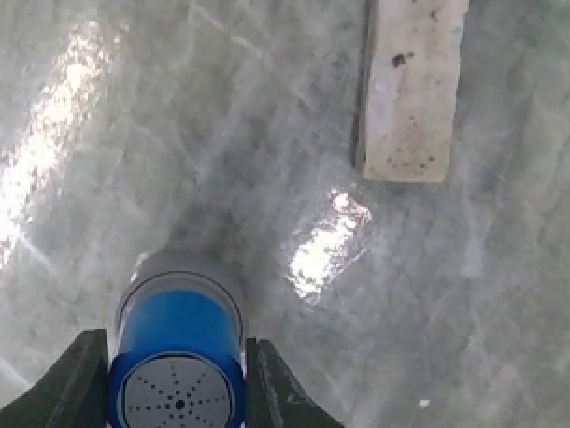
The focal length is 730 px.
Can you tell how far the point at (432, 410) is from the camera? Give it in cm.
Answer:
20.5 centimetres
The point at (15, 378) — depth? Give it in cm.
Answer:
19.2 centimetres
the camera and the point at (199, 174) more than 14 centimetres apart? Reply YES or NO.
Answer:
YES
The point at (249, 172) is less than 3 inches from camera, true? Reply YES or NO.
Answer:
NO
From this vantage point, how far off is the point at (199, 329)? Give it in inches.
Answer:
5.6 inches
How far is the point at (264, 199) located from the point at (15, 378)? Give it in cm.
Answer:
8.4 centimetres
